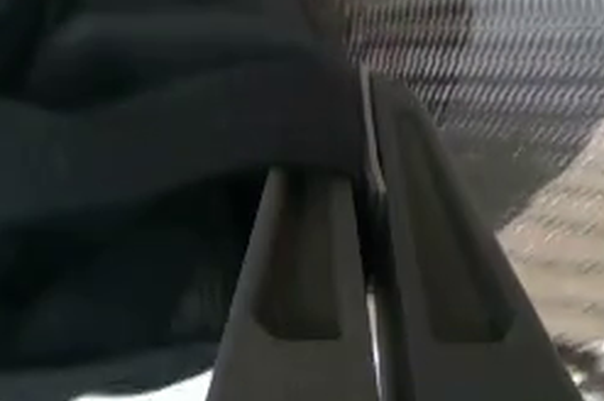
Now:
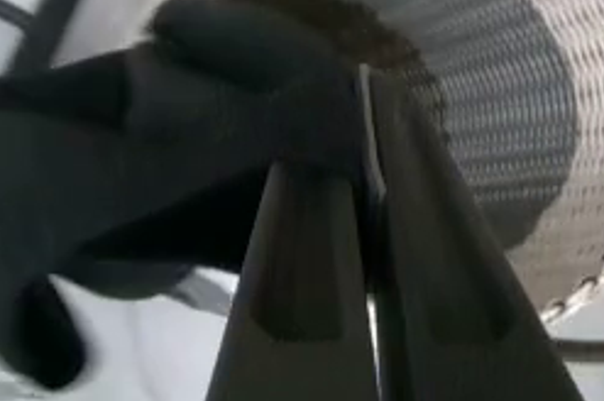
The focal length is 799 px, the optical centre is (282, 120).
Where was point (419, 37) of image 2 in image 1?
out of view
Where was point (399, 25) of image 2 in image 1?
out of view
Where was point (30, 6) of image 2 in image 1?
out of view
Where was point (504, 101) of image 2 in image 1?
out of view
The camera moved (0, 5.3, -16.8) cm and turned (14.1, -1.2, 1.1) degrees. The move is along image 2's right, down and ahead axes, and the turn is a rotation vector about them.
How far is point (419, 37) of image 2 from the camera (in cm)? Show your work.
In image 1: out of view, so can't triangulate
Depth ≈ 82.8 cm
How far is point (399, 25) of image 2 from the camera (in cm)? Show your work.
In image 1: out of view, so can't triangulate
Depth ≈ 81.9 cm
